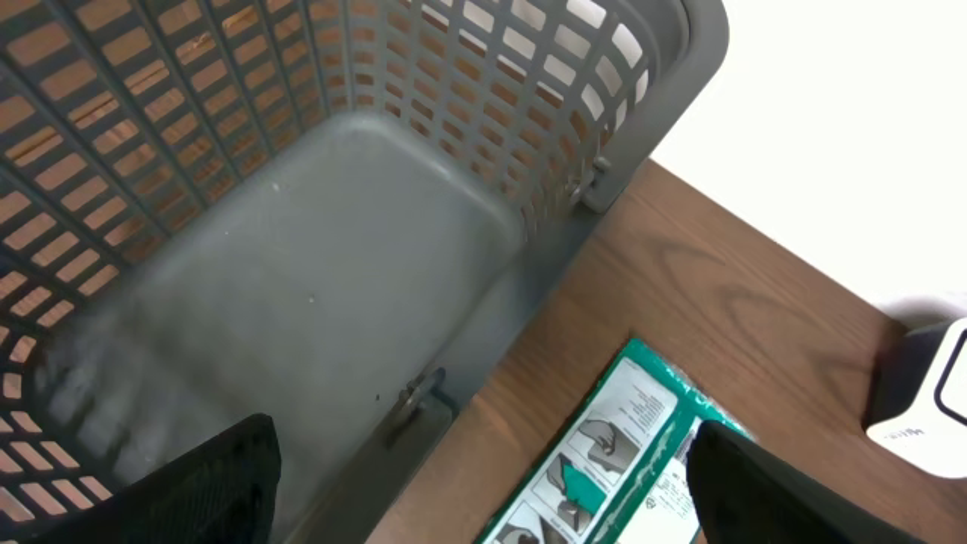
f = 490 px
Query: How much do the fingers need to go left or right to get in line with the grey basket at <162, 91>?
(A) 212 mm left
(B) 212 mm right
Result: A
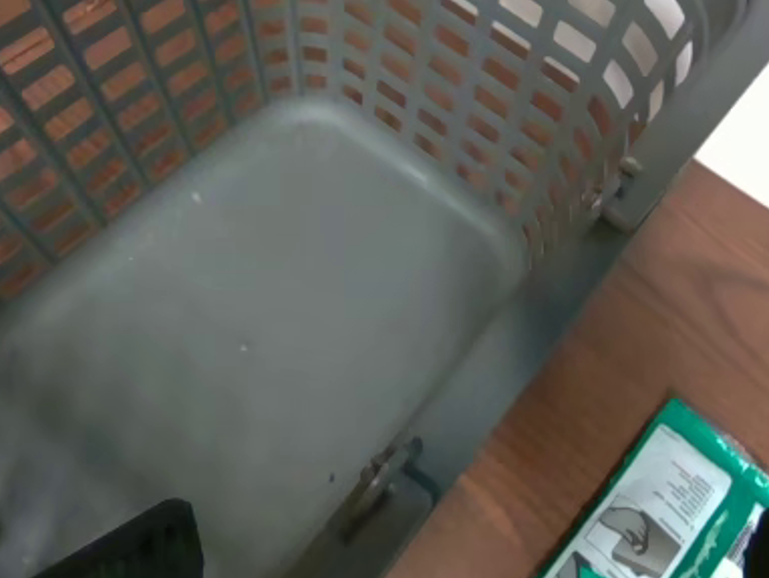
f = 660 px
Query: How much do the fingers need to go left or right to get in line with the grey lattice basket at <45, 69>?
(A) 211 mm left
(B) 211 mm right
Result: A
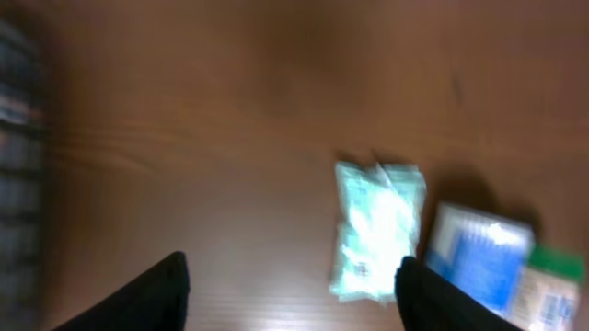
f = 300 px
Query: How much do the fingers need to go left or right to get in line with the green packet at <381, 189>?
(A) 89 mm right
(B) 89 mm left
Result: A
